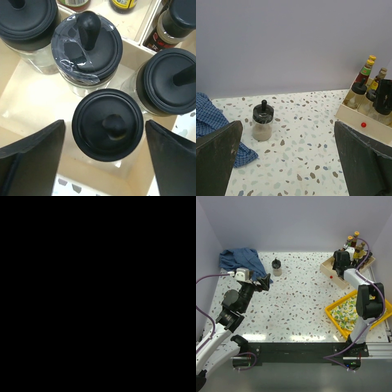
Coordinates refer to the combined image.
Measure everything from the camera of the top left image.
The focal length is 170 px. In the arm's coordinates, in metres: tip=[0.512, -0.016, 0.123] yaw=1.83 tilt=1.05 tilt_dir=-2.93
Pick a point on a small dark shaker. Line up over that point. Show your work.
Small dark shaker: pixel (181, 19)
Spot straight below the gripper: (104, 123)
Offset right in the image ≈ 0.074 m
Offset up in the image ≈ 0.101 m
Image right, in the arm's axes = (cos(yaw), sin(yaw)) = (cos(1.83), sin(1.83)) = (-0.256, 0.967)
Image up, in the arm's axes = (-sin(yaw), cos(yaw)) = (-0.967, -0.256)
Move = offset right * image right + offset up * image up = 0.074 * (-0.256, 0.967) + 0.101 * (-0.967, -0.256) = (-0.117, 0.046) m
Target = tip + move = (0.512, -0.016) + (-0.117, 0.046) = (0.395, 0.030) m
Length of the move = sqrt((-0.117)^2 + 0.046^2) = 0.126 m
Already lined up (within 0.02 m)? 0.126 >= 0.02, so no
